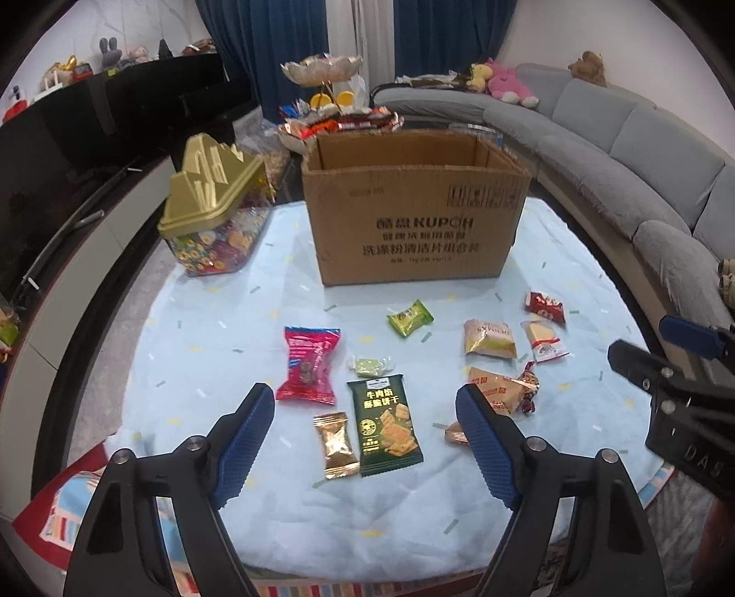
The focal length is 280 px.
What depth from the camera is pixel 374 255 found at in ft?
1.005

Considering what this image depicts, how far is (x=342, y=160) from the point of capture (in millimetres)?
348

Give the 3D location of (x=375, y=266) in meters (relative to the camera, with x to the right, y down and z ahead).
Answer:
(0.013, -0.053, 0.320)

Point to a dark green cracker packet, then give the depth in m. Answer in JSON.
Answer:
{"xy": [384, 423], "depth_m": 0.227}

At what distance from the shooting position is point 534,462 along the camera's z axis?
6.2cm

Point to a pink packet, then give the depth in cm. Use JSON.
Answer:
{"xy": [309, 363], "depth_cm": 25.0}

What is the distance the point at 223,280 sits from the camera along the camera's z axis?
0.369 m

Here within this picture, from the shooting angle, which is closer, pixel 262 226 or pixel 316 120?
pixel 262 226

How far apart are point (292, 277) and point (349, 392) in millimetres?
178

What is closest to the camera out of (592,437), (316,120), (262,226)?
(592,437)

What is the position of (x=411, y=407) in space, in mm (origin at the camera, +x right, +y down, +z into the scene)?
(43, 86, 244)

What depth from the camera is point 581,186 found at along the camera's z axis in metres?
0.769

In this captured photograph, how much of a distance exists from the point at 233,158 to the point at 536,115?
80.65 inches

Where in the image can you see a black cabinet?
(92, 138)

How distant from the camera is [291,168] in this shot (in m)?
0.628

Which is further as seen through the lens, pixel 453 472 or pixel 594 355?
pixel 594 355

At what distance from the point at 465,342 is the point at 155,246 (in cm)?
162.0

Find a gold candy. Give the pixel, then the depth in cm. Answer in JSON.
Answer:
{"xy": [335, 444], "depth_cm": 22.1}

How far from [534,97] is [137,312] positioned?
9.423 feet

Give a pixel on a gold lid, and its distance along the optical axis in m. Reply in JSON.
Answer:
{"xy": [211, 211], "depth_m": 0.305}

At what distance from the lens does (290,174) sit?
1.985ft

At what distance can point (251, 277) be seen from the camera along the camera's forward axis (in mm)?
368

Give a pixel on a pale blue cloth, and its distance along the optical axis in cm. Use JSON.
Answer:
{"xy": [193, 368], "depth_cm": 27.9}
